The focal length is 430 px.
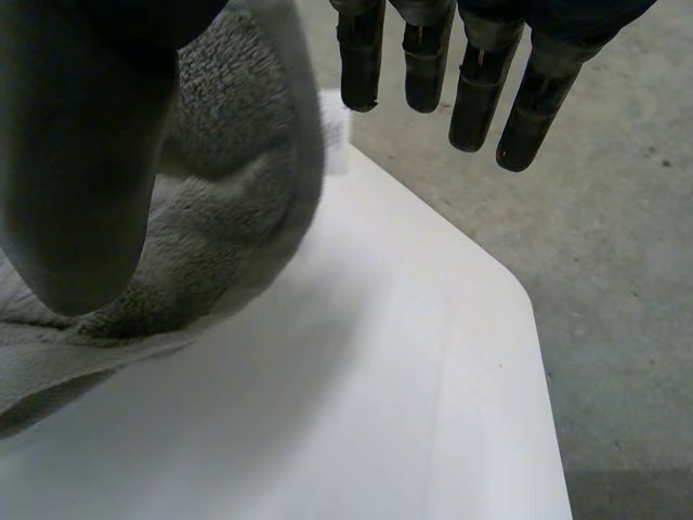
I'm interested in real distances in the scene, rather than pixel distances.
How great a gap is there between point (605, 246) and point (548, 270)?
0.238ft

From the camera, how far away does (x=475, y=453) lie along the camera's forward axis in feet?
0.929

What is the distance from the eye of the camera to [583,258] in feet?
1.782

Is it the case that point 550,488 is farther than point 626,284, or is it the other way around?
point 626,284

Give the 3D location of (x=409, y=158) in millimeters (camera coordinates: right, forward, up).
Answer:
(86, 546, 125)

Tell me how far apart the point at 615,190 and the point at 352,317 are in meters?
0.387

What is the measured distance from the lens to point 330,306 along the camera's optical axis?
0.295m

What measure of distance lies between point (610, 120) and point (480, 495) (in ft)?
1.367

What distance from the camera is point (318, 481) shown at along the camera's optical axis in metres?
0.202

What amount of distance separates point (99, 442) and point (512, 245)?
20.38 inches

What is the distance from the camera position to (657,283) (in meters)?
0.530

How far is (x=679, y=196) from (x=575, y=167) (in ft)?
0.384

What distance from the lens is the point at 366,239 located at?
39.6 cm

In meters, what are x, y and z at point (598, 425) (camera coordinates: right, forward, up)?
(0.398, 0.657, -0.263)

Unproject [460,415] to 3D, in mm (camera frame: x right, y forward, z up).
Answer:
(83, 300, -112)

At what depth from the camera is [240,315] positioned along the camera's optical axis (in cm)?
24.3

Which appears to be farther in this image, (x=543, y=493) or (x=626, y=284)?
(x=626, y=284)

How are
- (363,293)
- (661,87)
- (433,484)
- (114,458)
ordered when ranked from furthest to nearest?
(661,87) > (363,293) > (433,484) > (114,458)

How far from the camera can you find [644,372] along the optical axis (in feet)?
1.941

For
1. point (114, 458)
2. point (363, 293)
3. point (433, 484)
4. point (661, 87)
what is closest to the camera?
point (114, 458)

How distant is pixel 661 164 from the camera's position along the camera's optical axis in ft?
1.544

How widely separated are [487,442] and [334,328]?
0.451 feet

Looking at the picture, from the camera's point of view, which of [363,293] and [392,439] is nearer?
[392,439]
